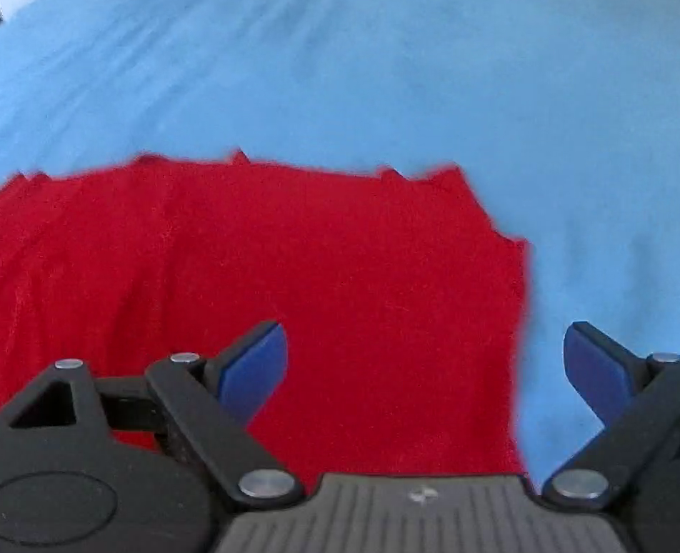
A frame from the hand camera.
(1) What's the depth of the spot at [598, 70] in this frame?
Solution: 40.0cm.
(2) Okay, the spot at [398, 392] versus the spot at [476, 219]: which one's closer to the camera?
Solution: The spot at [398, 392].
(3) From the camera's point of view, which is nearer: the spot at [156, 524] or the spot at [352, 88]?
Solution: The spot at [156, 524].
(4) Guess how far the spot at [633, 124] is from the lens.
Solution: 34.7cm.
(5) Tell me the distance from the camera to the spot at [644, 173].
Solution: 31.3cm.
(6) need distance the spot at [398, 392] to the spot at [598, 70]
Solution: 34.3cm.
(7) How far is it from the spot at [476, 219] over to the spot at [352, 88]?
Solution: 18.3cm.
